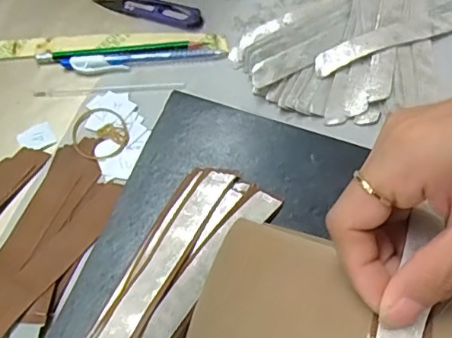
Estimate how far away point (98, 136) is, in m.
0.416
